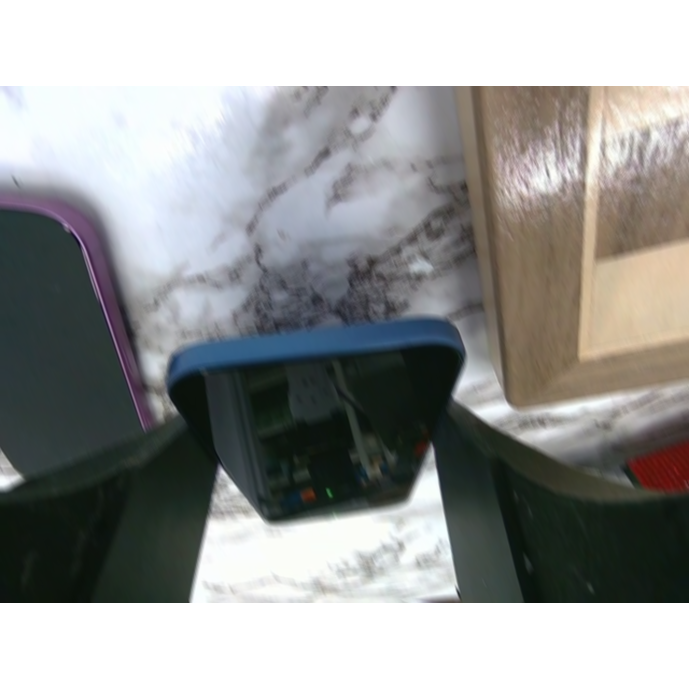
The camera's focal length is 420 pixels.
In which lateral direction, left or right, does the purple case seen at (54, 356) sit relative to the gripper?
Left
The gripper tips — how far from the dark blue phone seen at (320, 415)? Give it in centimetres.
About 3.4 centimetres
